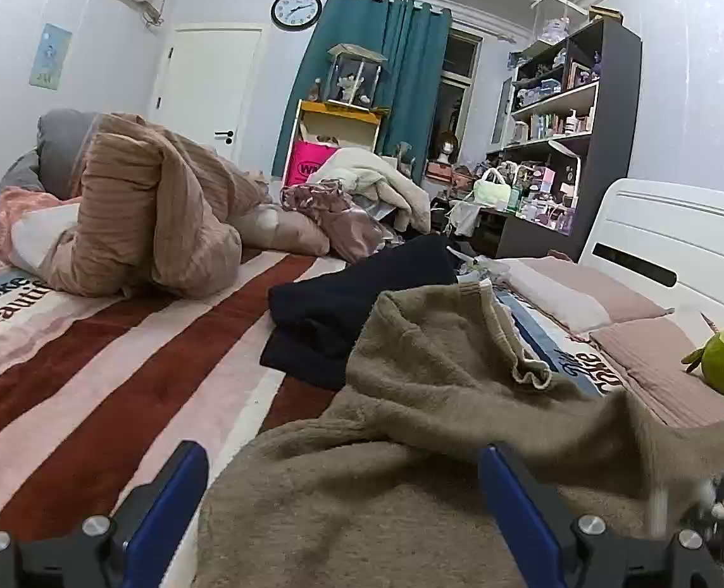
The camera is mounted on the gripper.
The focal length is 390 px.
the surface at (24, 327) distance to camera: 35.5 centimeters.
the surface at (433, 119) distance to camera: 298.7 centimeters.
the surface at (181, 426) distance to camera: 29.9 centimeters.
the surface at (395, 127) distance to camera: 286.6 centimeters.
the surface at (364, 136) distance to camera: 283.1 centimeters.
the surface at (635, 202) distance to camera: 129.6 centimeters.
